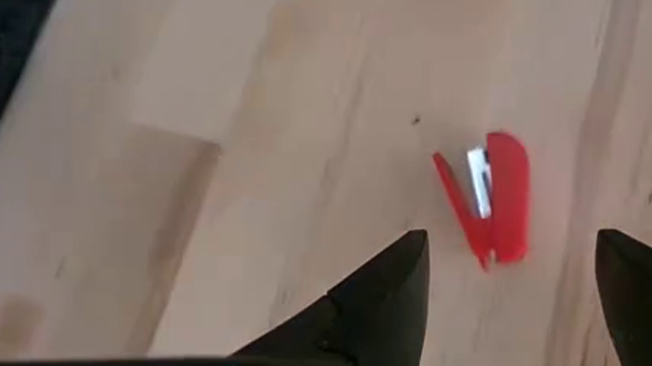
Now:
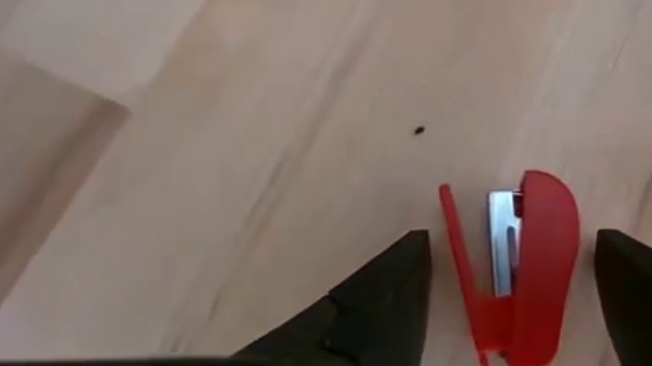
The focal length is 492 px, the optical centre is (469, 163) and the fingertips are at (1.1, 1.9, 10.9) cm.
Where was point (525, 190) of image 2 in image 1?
[489, 147]
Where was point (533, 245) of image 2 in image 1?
[500, 182]
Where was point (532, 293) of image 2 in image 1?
[504, 213]
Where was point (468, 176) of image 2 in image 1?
[453, 144]
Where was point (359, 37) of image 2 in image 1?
[362, 64]
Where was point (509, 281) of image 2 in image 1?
[489, 206]
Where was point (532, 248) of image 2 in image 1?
[499, 183]
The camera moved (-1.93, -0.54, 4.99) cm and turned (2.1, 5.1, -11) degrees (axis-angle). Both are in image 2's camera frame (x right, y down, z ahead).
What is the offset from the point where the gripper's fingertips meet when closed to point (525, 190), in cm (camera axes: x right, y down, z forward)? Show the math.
In image 1: (489, 147)
Lens distortion: small
With the camera's turn undone = (489, 147) rotated by (-2.1, -5.1, 11) degrees = (446, 165)
Shift in x = 446 - 525 = -79 px
Pixels from centre = 446 - 469 = -23 px
Depth = (focal length × move right - pixels from centre × move ahead) / shift = (492 × (-1.93) - (-23) × 4.99) / (-79) = (-949.56 - (-114.77)) / (-79) = -834.79 / (-79) = 10.6 cm
Right of the camera = (x - centre x) × depth / focal length = (525 - 469) × 10.6 / 492 = 1.2 cm
Down from the camera = (y - centre y) × depth / focal length = (190 - 163) × 10.6 / 492 = 0.6 cm
From the fingertips = (right, down, depth) - fingertips = (1.2, 0.6, 10.6) - (1.1, 1.9, 10.9) = (0.1, -1.3, -0.3) cm
Would closing now pinch that exact spot? maybe
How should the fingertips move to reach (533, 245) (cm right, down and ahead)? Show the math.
In image 1: (500, 182)
Lens distortion: small
With the camera's turn undone = (500, 182) rotated by (-2.1, -5.1, 11) degrees = (451, 201)
Shift in x = 451 - 533 = -82 px
Pixels from centre = 451 - 469 = -18 px
Depth = (focal length × move right - pixels from centre × move ahead) / shift = (492 × (-1.93) - (-18) × 4.99) / (-82) = (-949.56 - (-89.82)) / (-82) = -859.74 / (-82) = 10.5 cm
Right of the camera = (x - centre x) × depth / focal length = (533 - 469) × 10.5 / 492 = 1.4 cm
Down from the camera = (y - centre y) × depth / focal length = (245 - 163) × 10.5 / 492 = 1.8 cm
From the fingertips = (right, down, depth) - fingertips = (1.4, 1.8, 10.5) - (1.1, 1.9, 10.9) = (0.3, -0.1, -0.4) cm
Would closing now pinch that exact spot? yes
